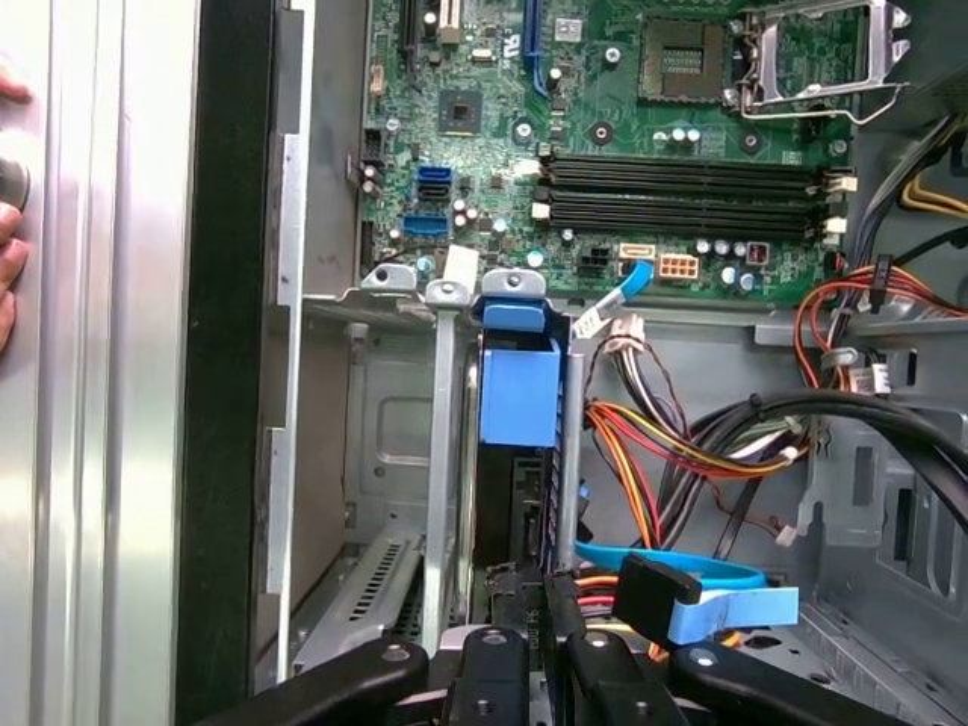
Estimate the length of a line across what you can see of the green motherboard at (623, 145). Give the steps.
Physical size ≈ 24.6 cm
Endpoints: (363, 133), (849, 157)
Apparent size = √((849 − 363)² + (157 − 133)²) = 487 px
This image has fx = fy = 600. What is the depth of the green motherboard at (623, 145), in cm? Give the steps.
Distance from the camera = focal length × physical size ÷ apparent size = 600 × 24.6 ÷ 487 = 30.3 cm
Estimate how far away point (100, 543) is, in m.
0.331
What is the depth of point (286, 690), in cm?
9.4
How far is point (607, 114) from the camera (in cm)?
30.1
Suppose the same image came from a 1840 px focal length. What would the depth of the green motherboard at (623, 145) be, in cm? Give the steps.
Distance from the camera = focal length × physical size ÷ apparent size = 1840 × 24.6 ÷ 487 = 92.9 cm
